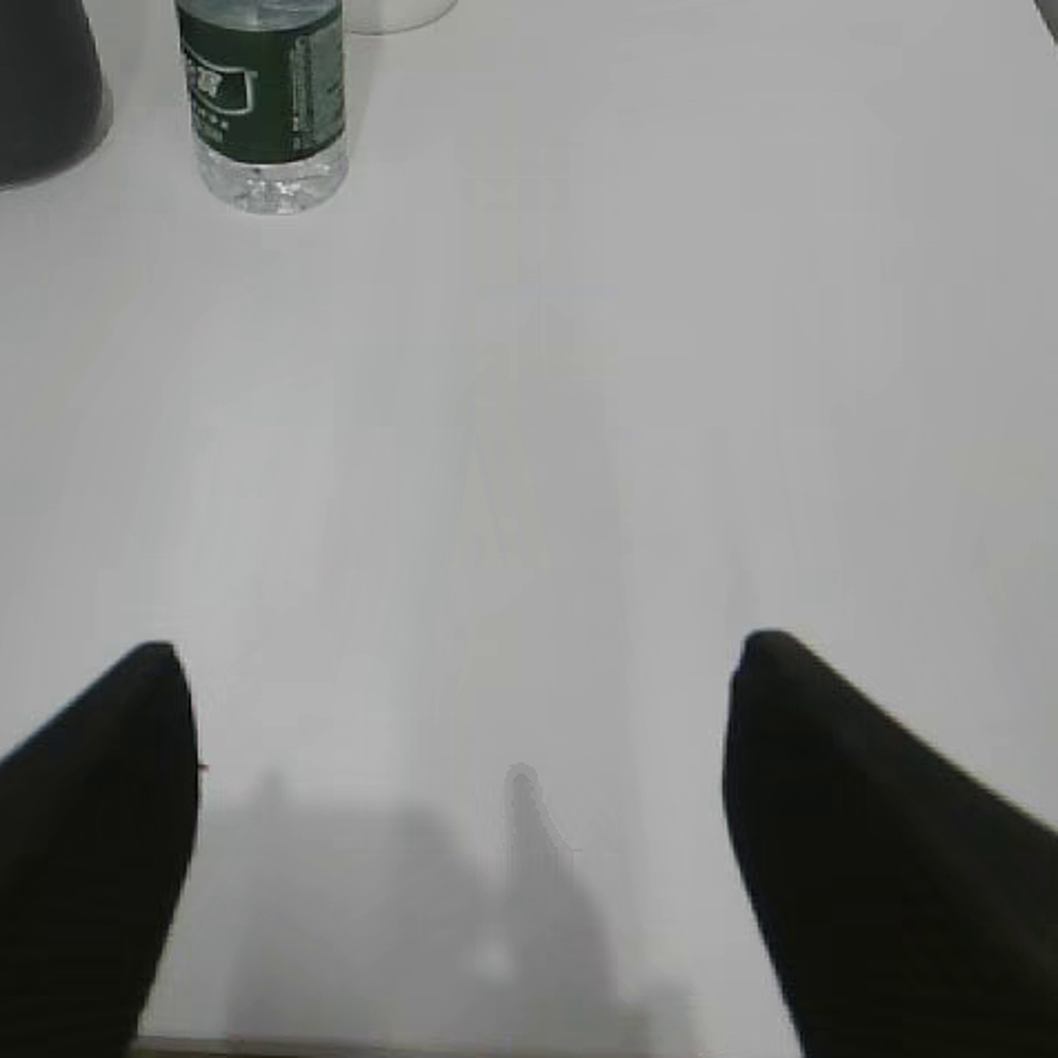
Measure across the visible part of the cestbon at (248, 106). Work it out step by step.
True span: about 5.3 cm
Opposite edges: (192, 108), (345, 105)
Apparent span = sqrt((345 - 192)^2 + (108 - 105)^2) = 153 px
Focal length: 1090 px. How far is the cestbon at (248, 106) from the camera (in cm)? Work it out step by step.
Distance from the camera = focal length * true span / apparent span = 1090 * 5.3 / 153 = 37.8 cm
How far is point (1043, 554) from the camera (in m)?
0.345
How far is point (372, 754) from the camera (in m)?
0.291
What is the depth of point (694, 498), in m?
0.347
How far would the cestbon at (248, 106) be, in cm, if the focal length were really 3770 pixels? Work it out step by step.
Distance from the camera = focal length * true span / apparent span = 3770 * 5.3 / 153 = 130.6 cm
